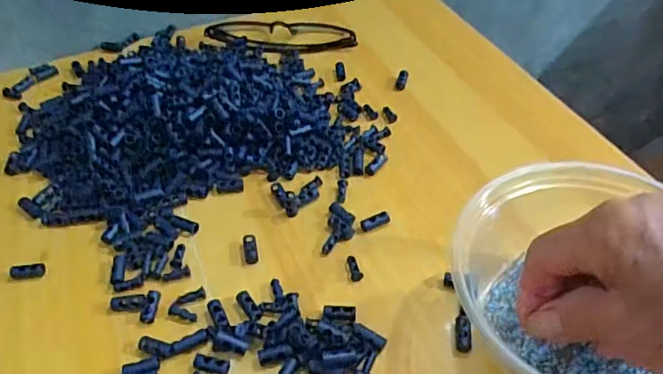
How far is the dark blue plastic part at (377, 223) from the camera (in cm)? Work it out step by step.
Opposite edges: (360, 228), (389, 215)
Physical size ≈ 2.0 cm
Size in pixels = √((389 - 360)² + (228 - 215)²) = 32 px
Focal length ≈ 550 px
Distance = focal length · physical size / size in pixels = 550 · 2.0 / 32 = 34.4 cm
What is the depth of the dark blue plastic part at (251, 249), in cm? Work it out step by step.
Opposite edges: (248, 234), (252, 264)
Physical size ≈ 1.9 cm
Size in pixels = √((252 - 248)² + (264 - 234)²) = 30 px
Distance = focal length · physical size / size in pixels = 550 · 1.9 / 30 = 34.8 cm
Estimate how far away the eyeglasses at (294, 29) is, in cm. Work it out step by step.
Opposite edges: (204, 35), (357, 39)
Physical size ≈ 13.8 cm
Size in pixels = √((357 - 204)² + (39 - 35)²) = 153 px
Distance = focal length · physical size / size in pixels = 550 · 13.8 / 153 = 49.6 cm
